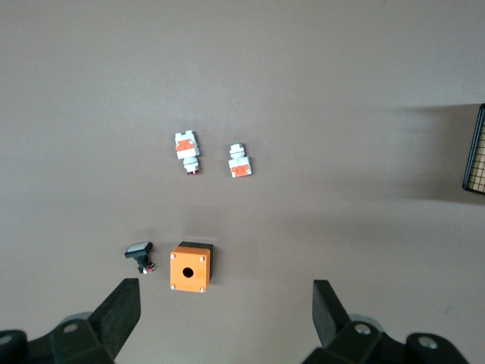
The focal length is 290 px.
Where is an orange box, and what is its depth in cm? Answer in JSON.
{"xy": [190, 267], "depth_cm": 56.5}
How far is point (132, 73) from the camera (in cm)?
58.1
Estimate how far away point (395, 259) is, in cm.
58.4
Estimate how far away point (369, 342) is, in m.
0.098
